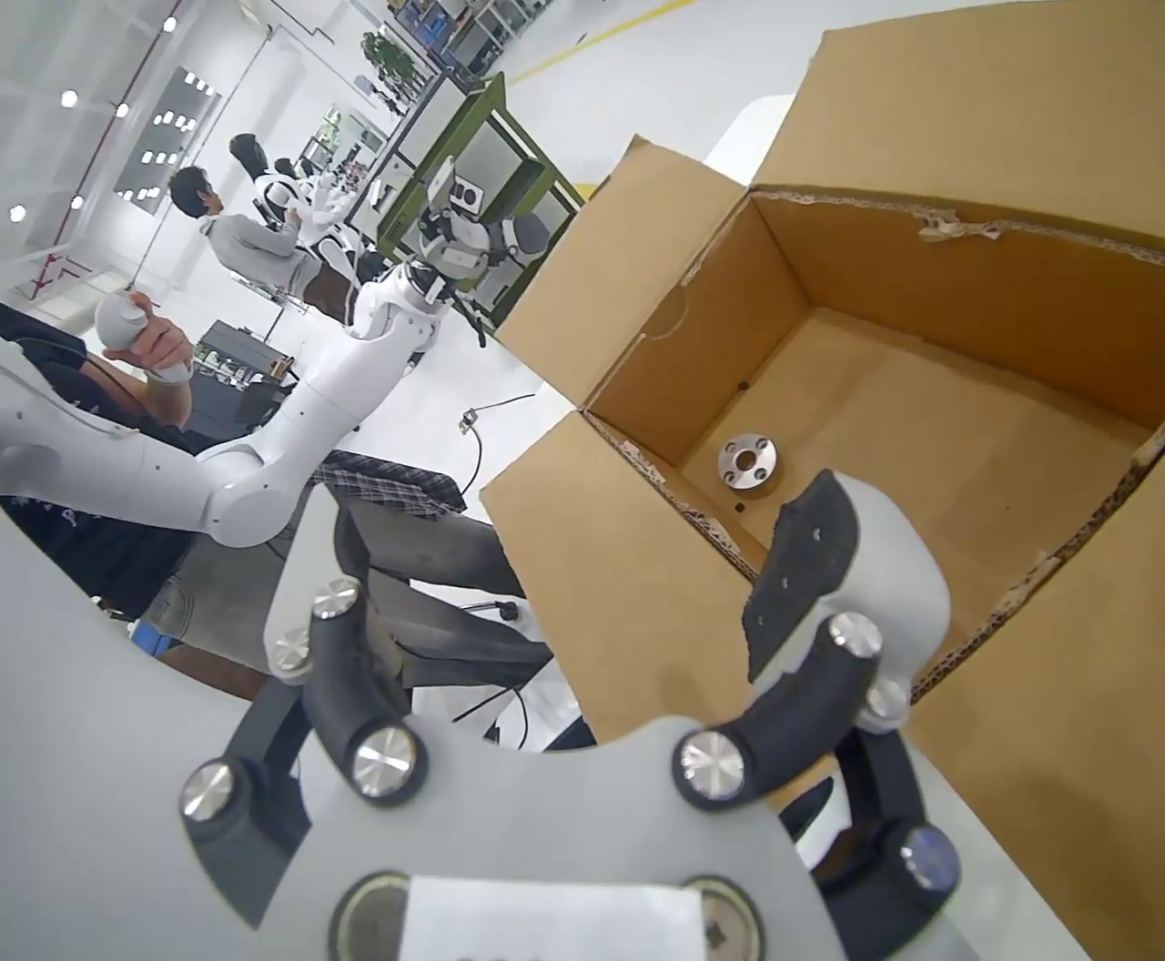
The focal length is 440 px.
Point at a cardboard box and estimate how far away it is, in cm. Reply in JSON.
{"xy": [928, 298], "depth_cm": 30.5}
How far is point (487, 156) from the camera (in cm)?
169.5
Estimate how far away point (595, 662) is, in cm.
27.5
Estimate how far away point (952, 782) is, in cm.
15.1
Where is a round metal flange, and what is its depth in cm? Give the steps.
Pixel: (746, 461)
Edge pixels: (717, 461), (777, 461)
Span in the image = 777 - 717 = 60 px
True span ≈ 5.6 cm
Depth = focal length · true span / span in the image = 440 · 5.6 / 60 = 41.1 cm
